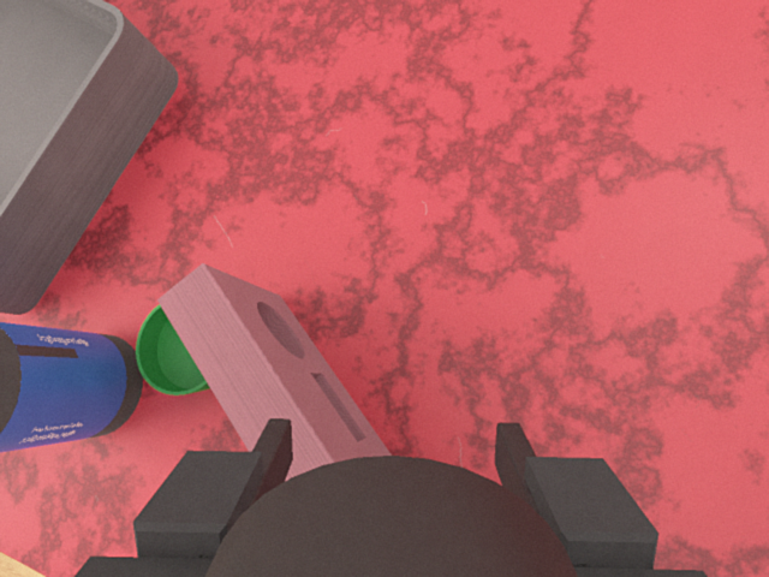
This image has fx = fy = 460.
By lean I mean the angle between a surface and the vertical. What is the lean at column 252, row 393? approximately 90 deg
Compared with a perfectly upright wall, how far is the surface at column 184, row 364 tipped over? approximately 90 deg
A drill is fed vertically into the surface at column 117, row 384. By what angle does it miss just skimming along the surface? approximately 0 deg
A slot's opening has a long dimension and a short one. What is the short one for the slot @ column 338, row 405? approximately 2 cm
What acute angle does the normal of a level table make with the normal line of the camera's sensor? approximately 15 deg
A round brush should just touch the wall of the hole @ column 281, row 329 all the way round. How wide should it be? approximately 4 cm
